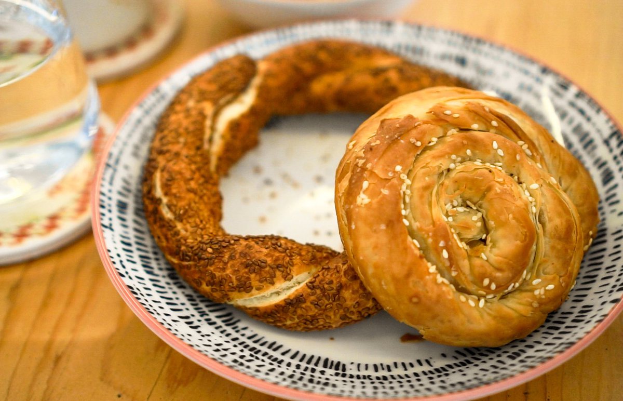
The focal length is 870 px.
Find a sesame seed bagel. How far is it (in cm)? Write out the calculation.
Location: (225, 139)
Opposite edges: (225, 302), (305, 42)
Size in the image = sqrt((305 - 225)**2 + (302 - 42)**2) = 272 px
Real size ~ 11.6 cm
Depth = focal length * real size / size in the image = 870 * 11.6 / 272 = 37.1 cm
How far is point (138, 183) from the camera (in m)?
0.385
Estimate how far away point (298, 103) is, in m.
0.424
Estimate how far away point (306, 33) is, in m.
0.445
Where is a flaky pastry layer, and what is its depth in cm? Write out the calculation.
Location: (464, 216)
Opposite edges: (367, 121), (557, 306)
Size in the image = sqrt((557 - 367)**2 + (306 - 121)**2) = 265 px
Real size ~ 9.6 cm
Depth = focal length * real size / size in the image = 870 * 9.6 / 265 = 31.5 cm
